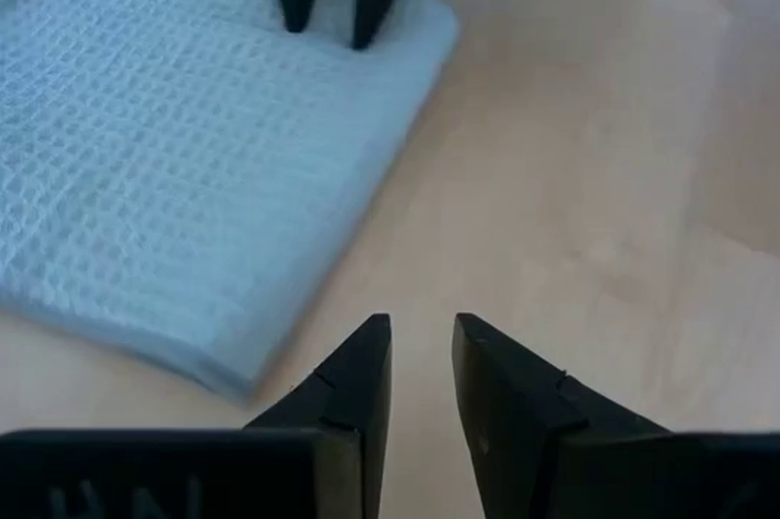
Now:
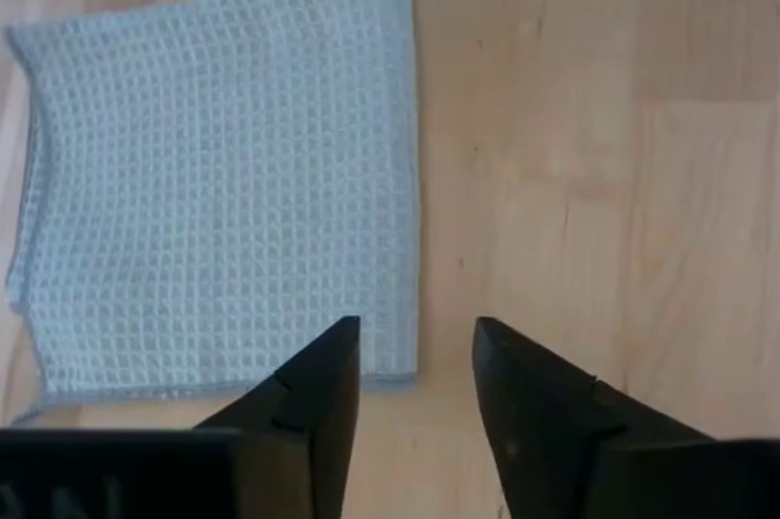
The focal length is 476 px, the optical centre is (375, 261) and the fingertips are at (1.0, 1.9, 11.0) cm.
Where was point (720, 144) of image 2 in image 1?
[760, 288]
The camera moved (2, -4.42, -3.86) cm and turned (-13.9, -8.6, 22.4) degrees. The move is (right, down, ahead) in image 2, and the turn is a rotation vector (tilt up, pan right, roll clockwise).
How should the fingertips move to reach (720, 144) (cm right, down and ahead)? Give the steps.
In image 1: (760, 288)
Lens distortion: small
With the camera's turn undone = (760, 288) rotated by (13.9, 8.6, -22.4) degrees = (875, -31)
Shift in y = -31 - 144 = -175 px
Pixels from centre = -31 - 261 = -292 px
Depth = (focal length × move down - pixels from centre × move ahead) / shift = (476 × (-4.42) - (-292) × (-3.86)) / (-175) = (-2103.92 - 1127.12) / (-175) = -3231.04 / (-175) = 18.5 cm
Right of the camera ≈ 13.6 cm
Down from the camera ≈ -4.6 cm
Offset = (right, down, depth) - fingertips = (13.6, -4.6, 18.5) - (1.0, 1.9, 11.0) = (12.6, -6.5, 7.5) cm
Between the fingers? no
